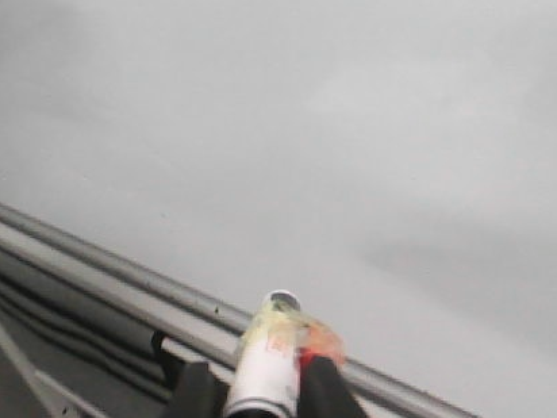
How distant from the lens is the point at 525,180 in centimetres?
22.7

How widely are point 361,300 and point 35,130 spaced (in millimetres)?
252

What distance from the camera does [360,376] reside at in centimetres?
37.8

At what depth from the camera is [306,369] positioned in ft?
0.355

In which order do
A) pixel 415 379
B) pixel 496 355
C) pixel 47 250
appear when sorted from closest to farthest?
pixel 496 355, pixel 415 379, pixel 47 250

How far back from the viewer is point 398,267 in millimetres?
298

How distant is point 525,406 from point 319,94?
172 mm

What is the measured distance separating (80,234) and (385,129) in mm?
338

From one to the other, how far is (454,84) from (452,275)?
0.299 feet

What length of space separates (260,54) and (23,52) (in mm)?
185

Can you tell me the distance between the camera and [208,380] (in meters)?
0.102

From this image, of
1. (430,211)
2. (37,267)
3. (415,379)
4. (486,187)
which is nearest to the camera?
(486,187)

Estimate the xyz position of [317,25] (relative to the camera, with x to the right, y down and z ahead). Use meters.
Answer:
(0.014, -0.065, 0.239)

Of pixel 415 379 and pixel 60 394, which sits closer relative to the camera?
pixel 415 379

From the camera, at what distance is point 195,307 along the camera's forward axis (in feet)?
1.515

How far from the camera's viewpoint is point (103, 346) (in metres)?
0.659

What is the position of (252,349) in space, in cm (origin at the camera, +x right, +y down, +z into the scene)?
(-0.5, 2.7, 12.4)

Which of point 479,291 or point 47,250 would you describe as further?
point 47,250

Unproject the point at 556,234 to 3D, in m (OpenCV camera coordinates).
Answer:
(0.096, 0.009, 0.234)

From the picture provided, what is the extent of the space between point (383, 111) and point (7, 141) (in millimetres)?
337

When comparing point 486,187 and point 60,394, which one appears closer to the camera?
point 486,187

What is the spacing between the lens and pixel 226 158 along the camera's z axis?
0.326 metres

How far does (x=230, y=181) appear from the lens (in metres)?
0.337
